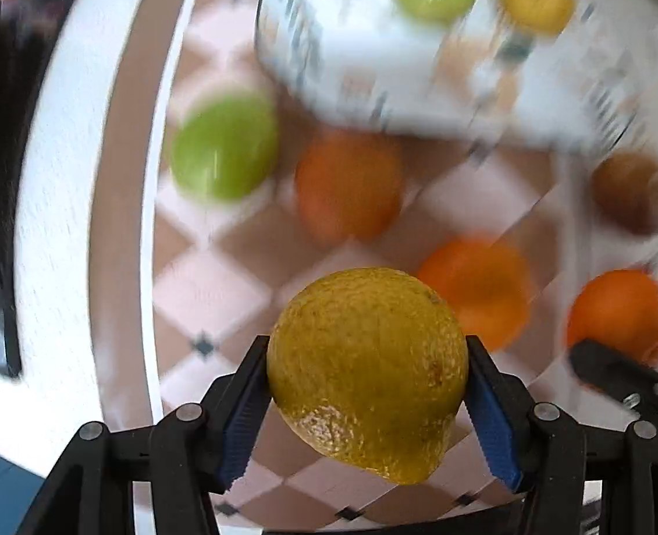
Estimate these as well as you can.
Question: In this image, which is closer: the surface at column 345, row 433 or the surface at column 456, row 229?
Answer: the surface at column 345, row 433

Question: Pick the nearer of the surface at column 327, row 417 and the surface at column 633, row 247.
Answer: the surface at column 327, row 417

Question: what's the real distance the surface at column 327, row 417 to the surface at column 345, row 433
Answer: 0.6 cm

Question: depth of the surface at column 274, row 219
Answer: 20.0 cm

Question: Are the camera and the surface at column 519, row 158 separated by more than 30 cm? True or false?
Answer: false

